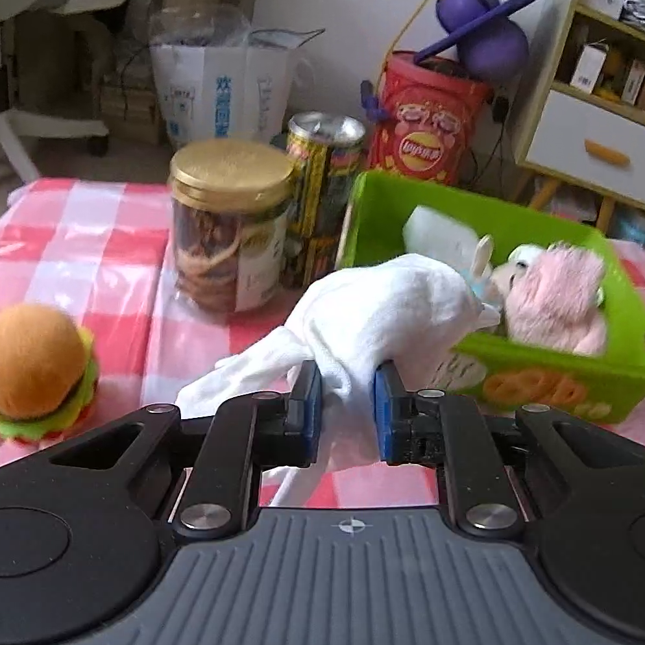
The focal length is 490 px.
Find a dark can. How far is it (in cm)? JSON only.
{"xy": [325, 144], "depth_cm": 31.8}
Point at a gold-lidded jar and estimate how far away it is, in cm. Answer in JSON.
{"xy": [231, 187], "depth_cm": 28.4}
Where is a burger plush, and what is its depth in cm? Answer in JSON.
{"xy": [33, 369], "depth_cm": 19.3}
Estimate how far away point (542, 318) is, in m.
0.30
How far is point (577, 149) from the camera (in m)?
1.02
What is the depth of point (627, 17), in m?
0.85
